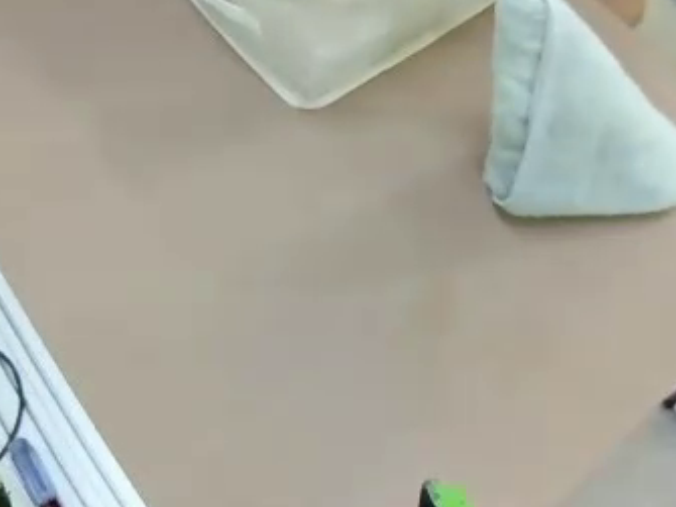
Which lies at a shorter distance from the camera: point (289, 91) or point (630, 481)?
point (289, 91)
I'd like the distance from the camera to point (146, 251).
0.561 m
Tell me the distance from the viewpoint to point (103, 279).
0.552 m
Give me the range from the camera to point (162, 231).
0.567 m
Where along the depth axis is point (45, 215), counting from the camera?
0.574 m
